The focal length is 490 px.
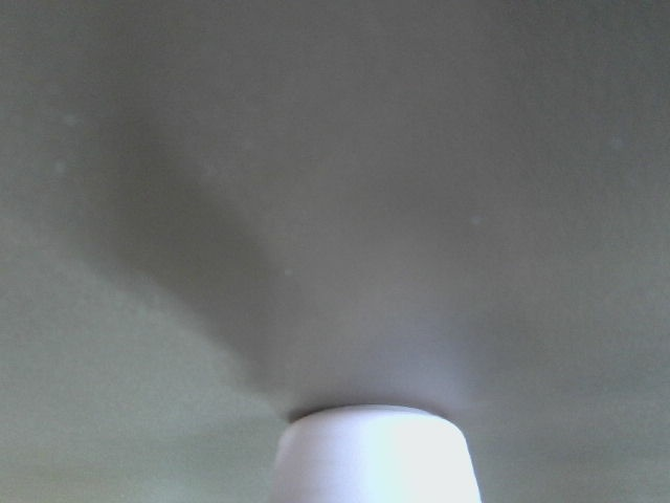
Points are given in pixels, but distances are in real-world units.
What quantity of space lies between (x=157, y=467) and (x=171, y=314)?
0.17m

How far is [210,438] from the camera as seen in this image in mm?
178

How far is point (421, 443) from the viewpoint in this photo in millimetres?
130

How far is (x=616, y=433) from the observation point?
0.16m

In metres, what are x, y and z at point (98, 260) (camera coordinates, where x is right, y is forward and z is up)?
(-0.038, 0.078, -0.001)

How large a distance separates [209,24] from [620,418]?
0.528 feet

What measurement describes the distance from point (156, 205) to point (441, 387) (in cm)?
9.0

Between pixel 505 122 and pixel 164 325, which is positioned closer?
pixel 505 122

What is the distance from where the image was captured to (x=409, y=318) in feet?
0.30

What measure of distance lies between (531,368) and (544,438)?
0.07m

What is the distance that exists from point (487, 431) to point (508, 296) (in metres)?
0.10

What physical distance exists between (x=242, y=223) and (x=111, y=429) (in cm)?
13.5

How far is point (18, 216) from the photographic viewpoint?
0.07 m

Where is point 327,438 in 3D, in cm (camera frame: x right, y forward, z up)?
(-0.2, 13.4, -5.1)

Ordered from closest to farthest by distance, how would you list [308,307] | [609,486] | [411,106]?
[411,106] → [308,307] → [609,486]

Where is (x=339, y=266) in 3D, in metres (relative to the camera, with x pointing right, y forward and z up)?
(0.001, 0.078, -0.002)

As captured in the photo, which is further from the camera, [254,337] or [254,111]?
[254,337]

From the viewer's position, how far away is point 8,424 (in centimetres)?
16.6

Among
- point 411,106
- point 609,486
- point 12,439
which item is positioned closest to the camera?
point 411,106

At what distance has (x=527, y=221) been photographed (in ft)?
0.22

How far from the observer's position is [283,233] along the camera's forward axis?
0.232 ft

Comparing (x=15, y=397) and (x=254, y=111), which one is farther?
(x=15, y=397)

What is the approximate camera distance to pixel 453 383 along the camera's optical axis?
0.407ft
